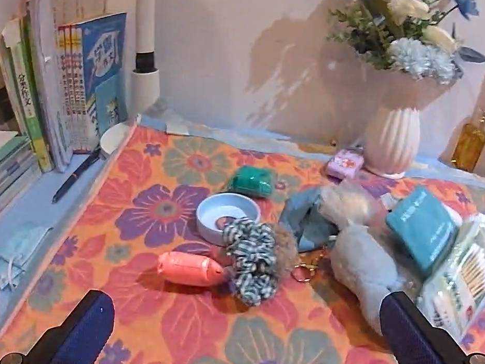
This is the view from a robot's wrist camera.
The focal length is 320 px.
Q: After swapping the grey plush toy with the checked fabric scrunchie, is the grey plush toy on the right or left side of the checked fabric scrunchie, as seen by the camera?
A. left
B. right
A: A.
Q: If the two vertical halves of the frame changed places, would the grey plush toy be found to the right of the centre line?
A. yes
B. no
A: B.
